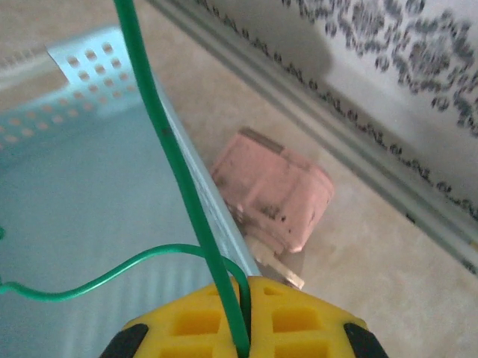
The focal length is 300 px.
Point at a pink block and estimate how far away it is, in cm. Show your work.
Pixel: (272, 190)
Edges: (218, 160), (318, 222)
Apparent span = √((318 - 218)² + (222 - 160)²) = 118 px
Real span ≈ 8.5 cm
Distance = focal length · real span / apparent span = 300 · 8.5 / 118 = 21.6 cm
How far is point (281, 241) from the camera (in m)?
0.21
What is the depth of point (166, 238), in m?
0.25
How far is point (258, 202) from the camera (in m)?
0.20
